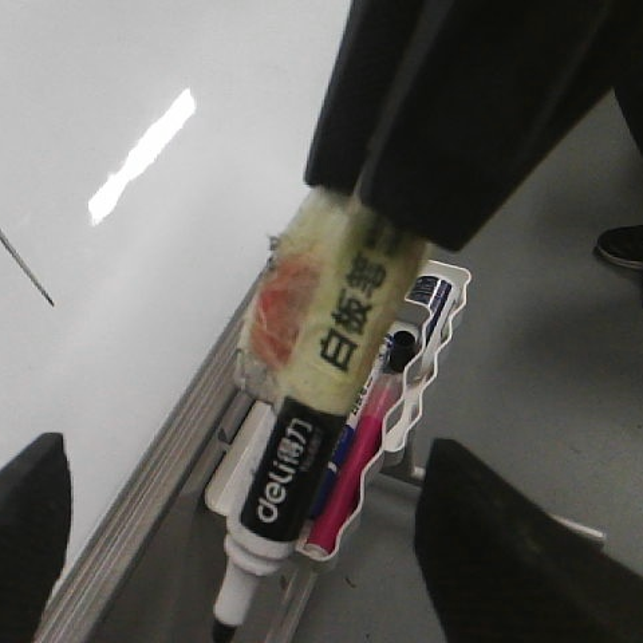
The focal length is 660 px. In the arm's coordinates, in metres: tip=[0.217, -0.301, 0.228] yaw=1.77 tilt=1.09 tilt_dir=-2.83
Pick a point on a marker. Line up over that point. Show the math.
Marker: pixel (386, 391)
Going straight down, the gripper lands at: (253, 509)
Offset right in the image ≈ 0.046 m
Offset up in the image ≈ 0.200 m
Image right, in the arm's axes = (cos(yaw), sin(yaw)) = (cos(1.77), sin(1.77)) = (-0.198, 0.980)
Image up, in the arm's axes = (-sin(yaw), cos(yaw)) = (-0.980, -0.198)
Move = offset right · image right + offset up · image up = 0.046 · (-0.198, 0.980) + 0.200 · (-0.980, -0.198) = (-0.205, 0.005) m
New position = tip + move = (0.217, -0.301) + (-0.205, 0.005) = (0.012, -0.296) m
Distance to move = √((-0.205)² + 0.005²) = 0.205 m
Lined up before moving (within 0.02 m)? 0.205 ≥ 0.02, so no
